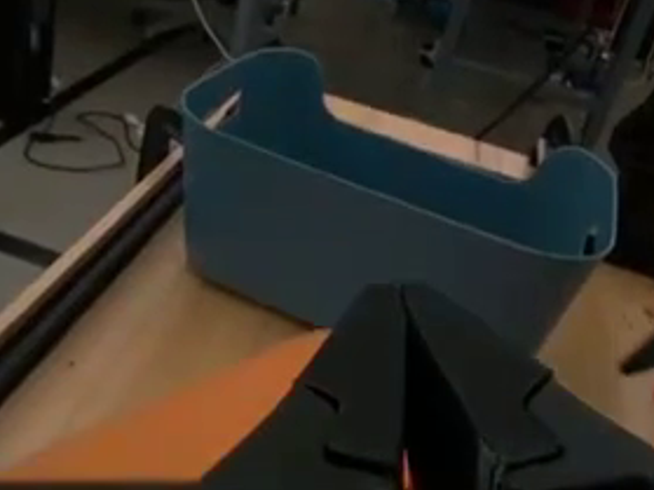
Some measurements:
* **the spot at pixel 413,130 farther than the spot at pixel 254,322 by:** 28.3 cm.
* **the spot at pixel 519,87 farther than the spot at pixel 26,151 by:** 111.7 cm.
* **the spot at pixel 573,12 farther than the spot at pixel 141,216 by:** 290.9 cm.
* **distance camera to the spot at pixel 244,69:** 53.9 cm.
